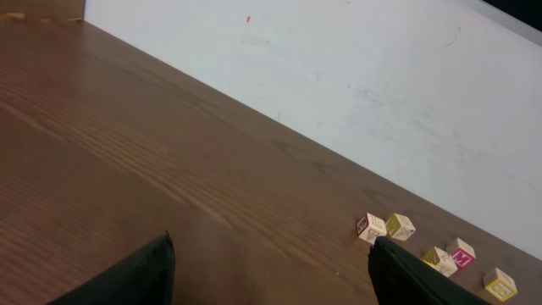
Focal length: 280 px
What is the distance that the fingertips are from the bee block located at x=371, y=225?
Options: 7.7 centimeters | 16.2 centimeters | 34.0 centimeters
34.0 centimeters
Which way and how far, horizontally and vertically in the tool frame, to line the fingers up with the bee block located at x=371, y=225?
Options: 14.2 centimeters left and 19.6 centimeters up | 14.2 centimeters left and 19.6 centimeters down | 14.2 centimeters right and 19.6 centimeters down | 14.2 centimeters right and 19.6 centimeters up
14.2 centimeters right and 19.6 centimeters down
